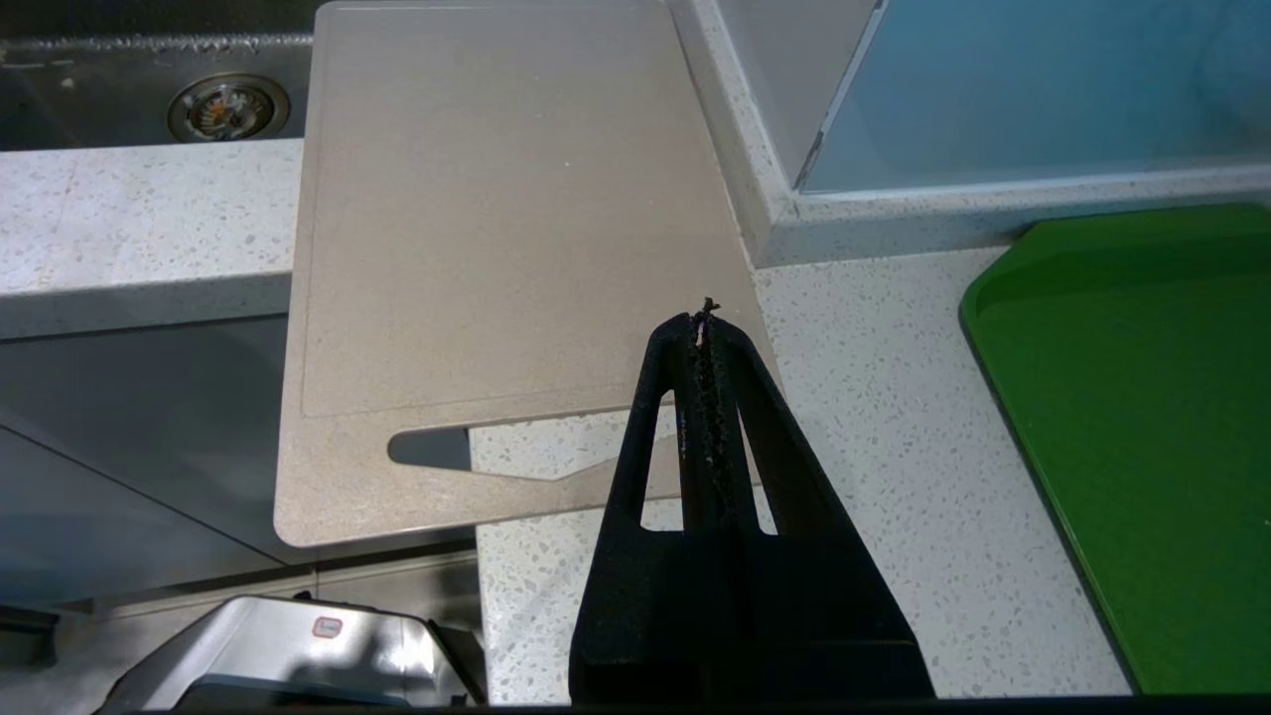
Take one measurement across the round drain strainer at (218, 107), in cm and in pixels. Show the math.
Real span ≈ 11.4 cm
Opposite edges: (168, 109), (288, 105)
Span in the image = sqrt((288 - 168)^2 + (109 - 105)^2) = 120 px
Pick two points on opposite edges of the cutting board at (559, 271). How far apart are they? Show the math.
Real span ≈ 24.5 cm
Opposite edges: (294, 273), (748, 271)
Span in the image = sqrt((748 - 294)^2 + (273 - 271)^2) = 454 px
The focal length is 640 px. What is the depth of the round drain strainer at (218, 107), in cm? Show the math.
Distance = focal length * real span / span in the image = 640 * 11.4 / 120 = 60.8 cm
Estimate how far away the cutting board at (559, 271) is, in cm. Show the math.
Distance = focal length * real span / span in the image = 640 * 24.5 / 454 = 34.5 cm
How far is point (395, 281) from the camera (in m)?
0.334
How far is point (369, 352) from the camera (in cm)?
31.5
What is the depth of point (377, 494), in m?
0.285
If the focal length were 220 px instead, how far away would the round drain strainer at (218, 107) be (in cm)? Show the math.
Distance = focal length * real span / span in the image = 220 * 11.4 / 120 = 20.9 cm
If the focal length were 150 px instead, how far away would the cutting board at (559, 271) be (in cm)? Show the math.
Distance = focal length * real span / span in the image = 150 * 24.5 / 454 = 8.1 cm
